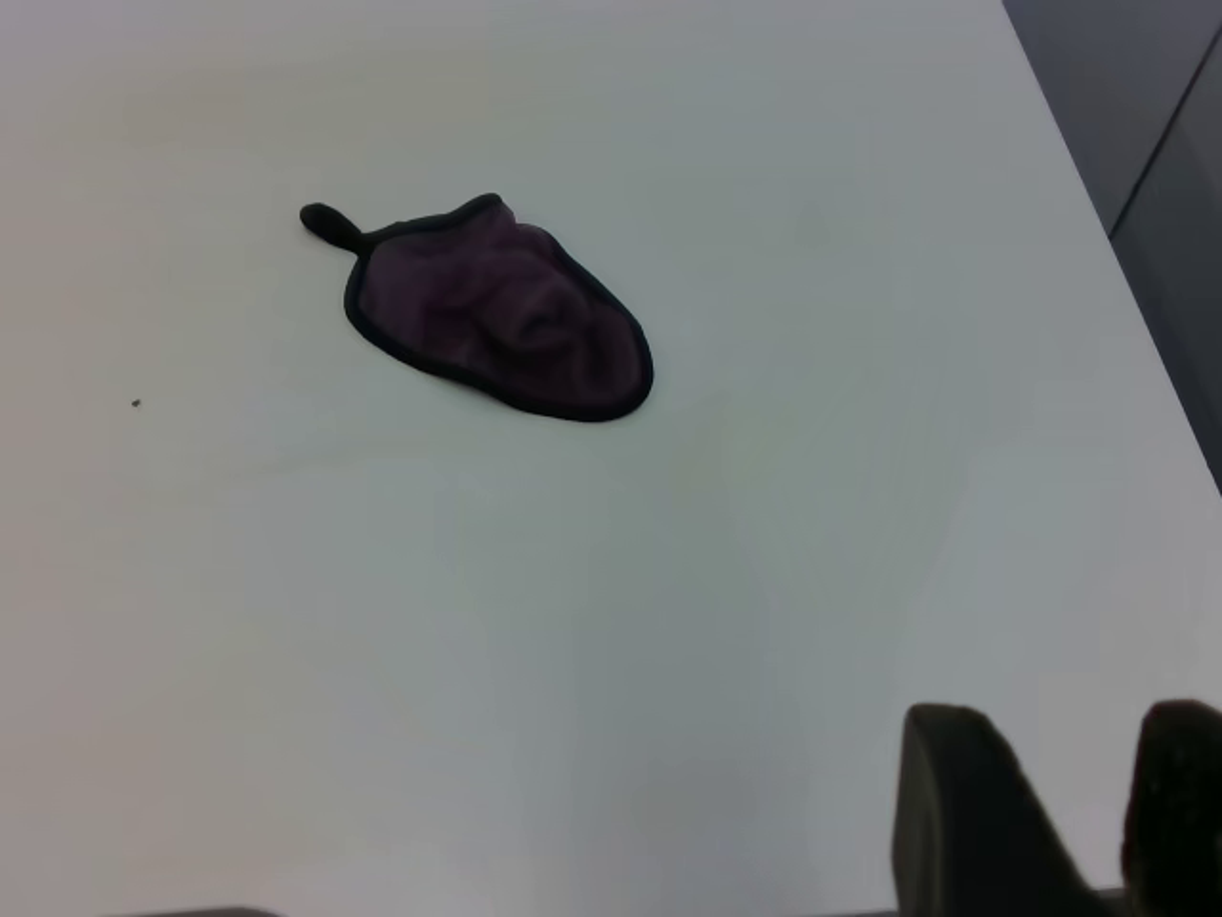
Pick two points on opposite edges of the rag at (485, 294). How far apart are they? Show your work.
Actual size: about 21.6 cm
Opposite edges: (300, 221), (652, 360)
Apparent size = sqrt((652 - 300)^2 + (360 - 221)^2) = 378 px
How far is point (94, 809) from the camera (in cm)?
47.0
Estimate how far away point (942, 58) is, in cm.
74.5
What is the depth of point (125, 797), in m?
0.473
